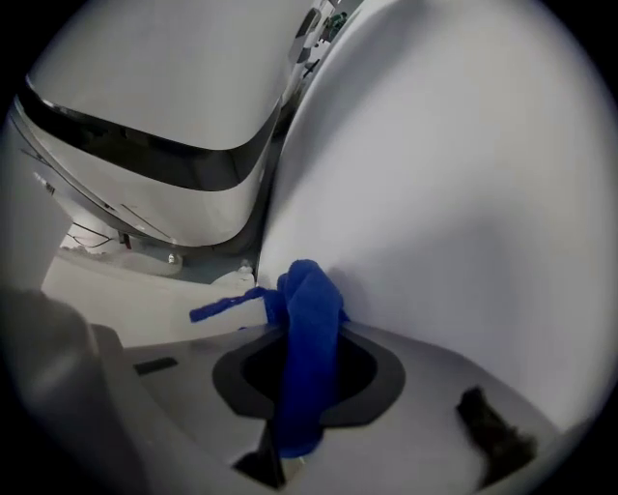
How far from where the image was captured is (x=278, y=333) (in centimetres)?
8.0

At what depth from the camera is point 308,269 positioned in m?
0.106

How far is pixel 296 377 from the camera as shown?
0.213 ft

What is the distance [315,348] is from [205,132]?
0.848 ft

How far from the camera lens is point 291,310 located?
0.087 metres

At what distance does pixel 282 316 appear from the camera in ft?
0.325

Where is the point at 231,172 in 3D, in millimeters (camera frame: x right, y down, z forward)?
(-146, -135, 231)

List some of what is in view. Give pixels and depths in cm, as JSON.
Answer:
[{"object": "blue cloth", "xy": [310, 333], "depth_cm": 7.8}]

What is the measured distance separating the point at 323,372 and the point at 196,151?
11.02 inches

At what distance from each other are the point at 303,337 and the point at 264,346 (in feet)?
0.079

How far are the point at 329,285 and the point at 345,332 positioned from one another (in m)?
0.033

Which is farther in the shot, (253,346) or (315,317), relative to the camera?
(315,317)

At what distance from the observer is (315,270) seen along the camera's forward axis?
10.5cm

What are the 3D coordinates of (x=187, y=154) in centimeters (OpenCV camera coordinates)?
(-17.3, -12.9, 14.8)

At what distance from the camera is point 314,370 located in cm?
6.7

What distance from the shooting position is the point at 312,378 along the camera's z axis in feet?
0.211

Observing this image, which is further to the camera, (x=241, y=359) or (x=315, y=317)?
(x=315, y=317)

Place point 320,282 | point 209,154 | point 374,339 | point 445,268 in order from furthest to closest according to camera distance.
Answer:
point 209,154
point 320,282
point 374,339
point 445,268
